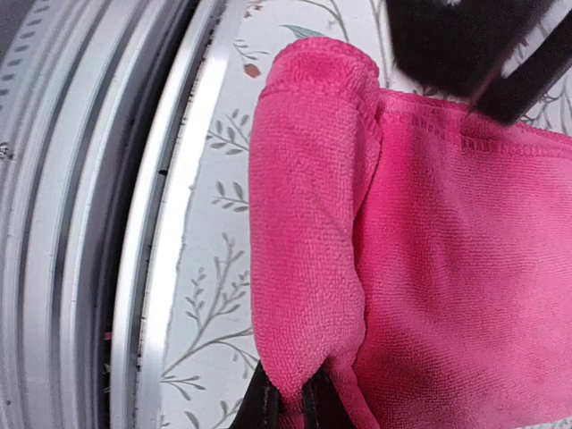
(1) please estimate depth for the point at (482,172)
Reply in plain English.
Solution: From the lens, the point at (482,172) is about 10.3 centimeters away.
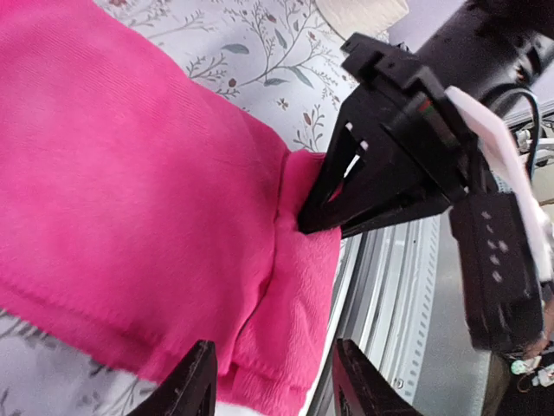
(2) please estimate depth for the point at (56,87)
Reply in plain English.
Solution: From the lens, the point at (56,87) is about 9.9 centimeters away.
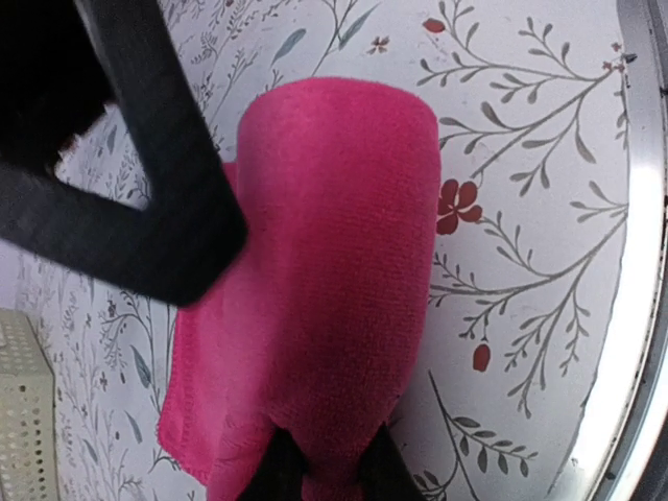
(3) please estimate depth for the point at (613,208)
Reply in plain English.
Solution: From the lens, the point at (613,208) is about 8.4 centimeters away.
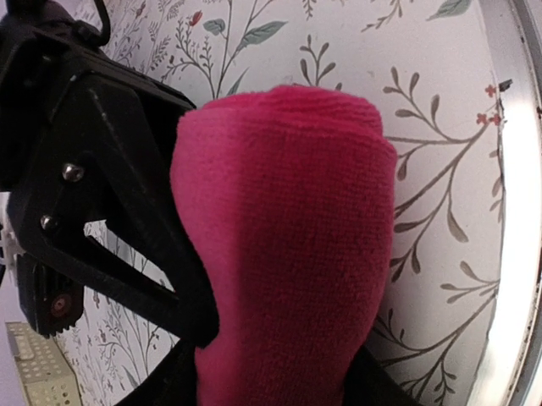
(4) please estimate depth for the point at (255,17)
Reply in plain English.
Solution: From the lens, the point at (255,17) is about 13.1 centimeters away.
